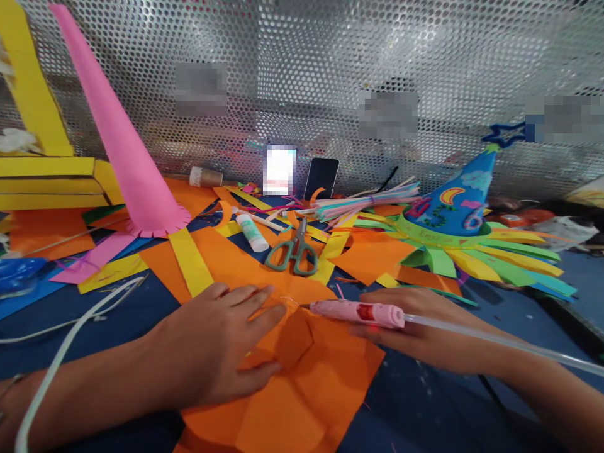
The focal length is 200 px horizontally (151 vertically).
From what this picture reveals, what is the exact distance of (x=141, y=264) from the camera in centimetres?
28.5

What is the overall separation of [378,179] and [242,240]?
412 millimetres

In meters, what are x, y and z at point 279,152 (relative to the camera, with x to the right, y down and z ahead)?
(-0.057, -0.241, 0.471)

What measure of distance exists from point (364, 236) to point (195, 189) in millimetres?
429

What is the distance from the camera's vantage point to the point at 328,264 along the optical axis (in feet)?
1.139

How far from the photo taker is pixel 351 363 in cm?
22.4

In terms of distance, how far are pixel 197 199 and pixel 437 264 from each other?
0.504 metres

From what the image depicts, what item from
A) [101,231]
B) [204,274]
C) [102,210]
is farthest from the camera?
[102,210]

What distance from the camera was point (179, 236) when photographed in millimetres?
338

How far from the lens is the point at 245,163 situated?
500mm

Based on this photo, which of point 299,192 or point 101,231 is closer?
point 101,231

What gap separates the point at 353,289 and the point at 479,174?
12.04 inches

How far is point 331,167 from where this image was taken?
498 millimetres

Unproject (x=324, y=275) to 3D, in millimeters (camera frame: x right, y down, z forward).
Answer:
(34, 106, 326)

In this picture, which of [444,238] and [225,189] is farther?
[225,189]

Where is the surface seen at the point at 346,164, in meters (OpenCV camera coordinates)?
(0.111, -0.208, 0.506)

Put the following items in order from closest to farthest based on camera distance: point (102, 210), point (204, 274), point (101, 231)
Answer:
point (204, 274), point (101, 231), point (102, 210)

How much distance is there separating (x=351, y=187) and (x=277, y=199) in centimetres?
21.3

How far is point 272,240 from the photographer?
37.6 centimetres

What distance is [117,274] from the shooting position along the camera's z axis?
26.3 cm

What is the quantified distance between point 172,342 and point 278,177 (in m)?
0.433

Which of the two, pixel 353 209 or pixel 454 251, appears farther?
pixel 353 209

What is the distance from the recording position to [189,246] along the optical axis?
0.326 metres
